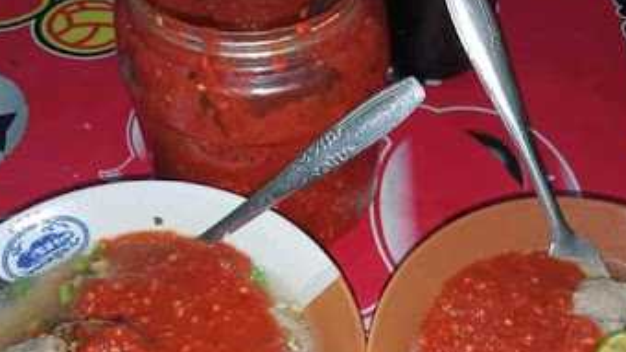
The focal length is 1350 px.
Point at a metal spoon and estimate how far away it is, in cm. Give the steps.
Location: (328, 152)
Opposite edges: (203, 240), (420, 85)
Size in the image = √((420 − 203)² + (240 − 85)²) = 267 px
Physical size ≈ 10.0 cm
Distance = focal length × physical size / size in the image = 1350 × 10.0 / 267 = 50.6 cm
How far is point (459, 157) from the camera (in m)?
0.622
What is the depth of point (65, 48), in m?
0.657
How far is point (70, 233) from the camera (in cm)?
53.2
